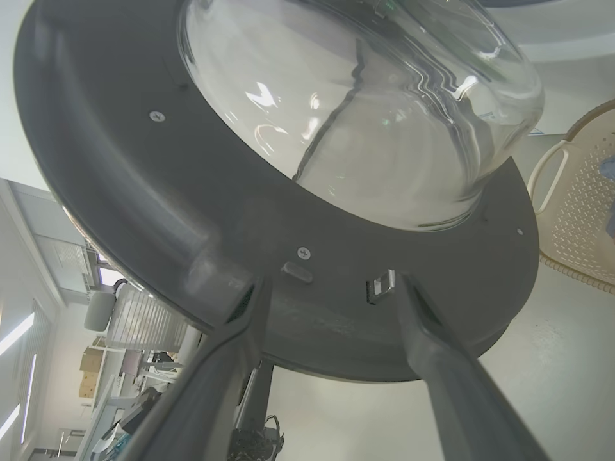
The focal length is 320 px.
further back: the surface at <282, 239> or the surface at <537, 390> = surface at <537, 390>
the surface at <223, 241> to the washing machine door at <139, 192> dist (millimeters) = 41
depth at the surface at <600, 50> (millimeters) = 329
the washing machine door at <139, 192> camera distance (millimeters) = 142
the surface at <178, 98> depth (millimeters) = 168
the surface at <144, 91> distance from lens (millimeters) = 161
